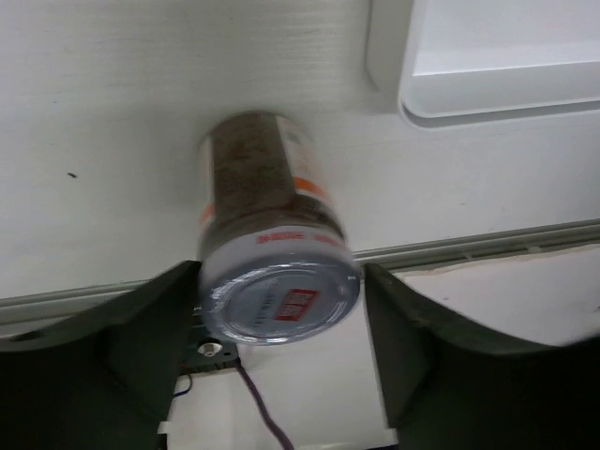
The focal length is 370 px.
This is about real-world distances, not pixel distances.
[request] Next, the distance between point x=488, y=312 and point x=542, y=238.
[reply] 10.2 centimetres
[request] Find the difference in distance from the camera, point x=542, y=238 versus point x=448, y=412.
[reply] 24.3 centimetres
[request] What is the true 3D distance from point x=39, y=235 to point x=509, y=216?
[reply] 31.9 centimetres
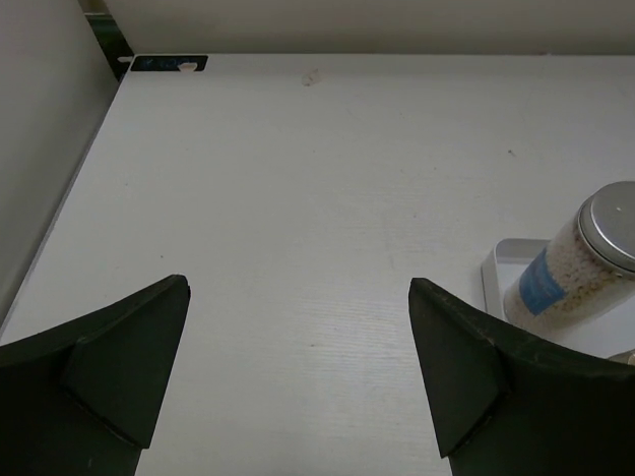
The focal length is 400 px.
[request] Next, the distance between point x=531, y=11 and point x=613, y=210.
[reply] 38.1 centimetres
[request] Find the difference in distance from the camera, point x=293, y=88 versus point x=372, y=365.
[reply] 17.7 centimetres
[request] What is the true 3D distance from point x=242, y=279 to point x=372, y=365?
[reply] 14.9 centimetres
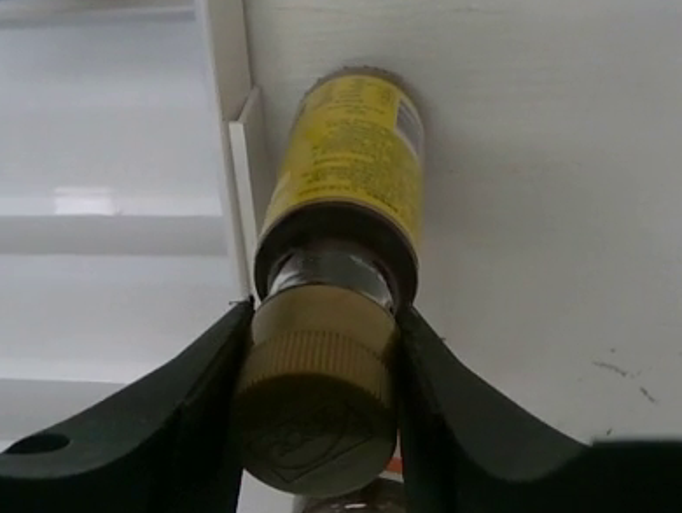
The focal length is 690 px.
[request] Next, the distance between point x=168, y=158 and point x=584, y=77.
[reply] 15.0 centimetres
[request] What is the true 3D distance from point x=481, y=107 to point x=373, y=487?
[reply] 13.7 centimetres
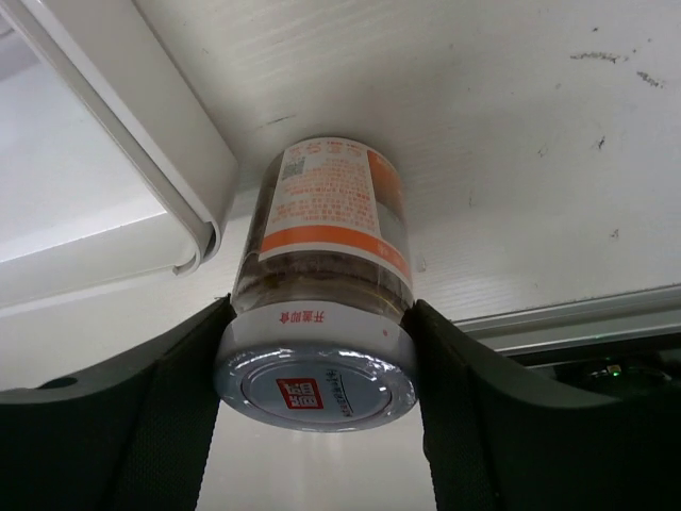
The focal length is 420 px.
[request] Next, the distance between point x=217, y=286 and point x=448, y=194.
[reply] 13.9 centimetres
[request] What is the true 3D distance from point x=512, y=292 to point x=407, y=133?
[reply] 11.9 centimetres
